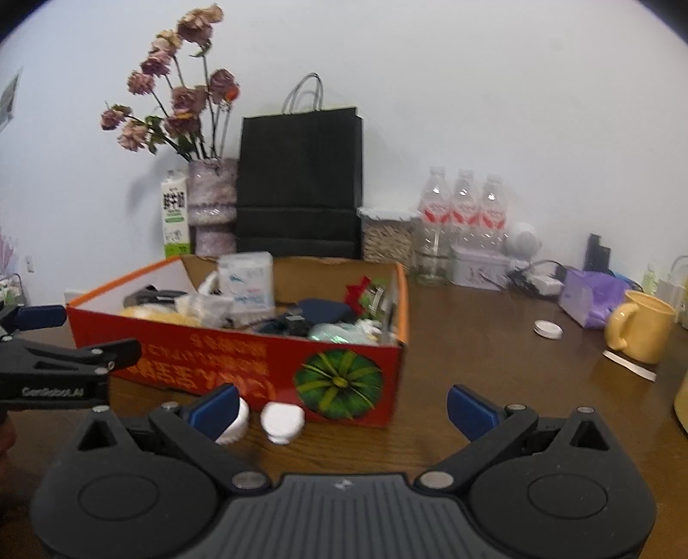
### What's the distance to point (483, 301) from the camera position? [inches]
19.8 inches

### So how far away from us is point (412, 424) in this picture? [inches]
9.1 inches

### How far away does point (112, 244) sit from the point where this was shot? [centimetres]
86.2 centimetres

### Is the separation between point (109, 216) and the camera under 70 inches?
yes

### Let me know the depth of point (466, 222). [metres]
0.615 metres

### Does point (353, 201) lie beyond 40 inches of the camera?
no

